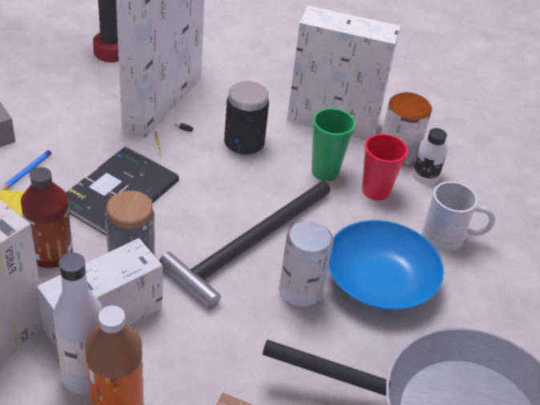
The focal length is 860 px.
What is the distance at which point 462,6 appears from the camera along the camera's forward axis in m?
1.917

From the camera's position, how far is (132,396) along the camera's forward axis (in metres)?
1.059

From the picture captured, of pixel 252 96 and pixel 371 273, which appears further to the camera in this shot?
pixel 252 96

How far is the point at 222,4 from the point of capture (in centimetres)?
184.1

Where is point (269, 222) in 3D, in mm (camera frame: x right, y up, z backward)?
(-1, -32, -1349)

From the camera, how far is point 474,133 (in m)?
1.595

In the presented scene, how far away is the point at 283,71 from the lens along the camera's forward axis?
1685mm

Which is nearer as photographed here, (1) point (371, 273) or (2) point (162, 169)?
(1) point (371, 273)

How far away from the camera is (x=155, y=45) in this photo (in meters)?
1.408

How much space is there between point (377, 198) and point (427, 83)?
36.8cm

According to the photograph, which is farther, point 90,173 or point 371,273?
point 90,173

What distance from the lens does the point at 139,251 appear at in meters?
1.190

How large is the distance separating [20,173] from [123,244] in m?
0.286

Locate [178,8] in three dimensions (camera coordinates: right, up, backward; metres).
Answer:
(-0.154, 0.328, -1.440)

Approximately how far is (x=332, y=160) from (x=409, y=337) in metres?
0.336

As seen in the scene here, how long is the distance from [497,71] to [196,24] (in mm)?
630

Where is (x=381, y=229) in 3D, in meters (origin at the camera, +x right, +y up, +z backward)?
(0.175, -0.042, -1.356)

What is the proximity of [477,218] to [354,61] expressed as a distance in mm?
333

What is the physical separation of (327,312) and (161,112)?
1.646 feet

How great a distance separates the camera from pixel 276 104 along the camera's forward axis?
5.278ft

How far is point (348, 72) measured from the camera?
4.816 ft
